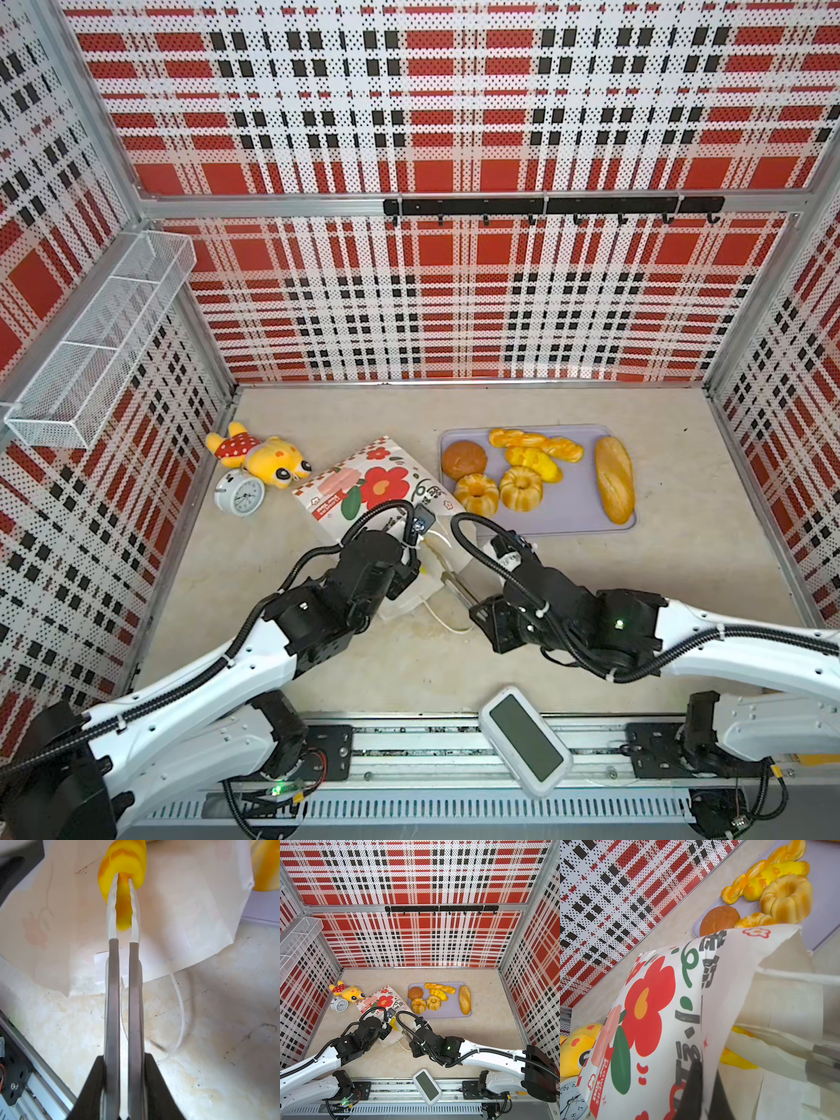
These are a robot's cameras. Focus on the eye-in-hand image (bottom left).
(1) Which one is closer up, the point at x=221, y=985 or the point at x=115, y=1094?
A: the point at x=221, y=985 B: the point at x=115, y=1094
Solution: B
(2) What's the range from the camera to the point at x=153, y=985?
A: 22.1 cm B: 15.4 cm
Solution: A
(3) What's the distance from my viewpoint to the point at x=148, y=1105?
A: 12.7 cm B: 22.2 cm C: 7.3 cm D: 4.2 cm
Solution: C
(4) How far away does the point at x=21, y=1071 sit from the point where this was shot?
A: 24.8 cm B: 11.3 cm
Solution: A
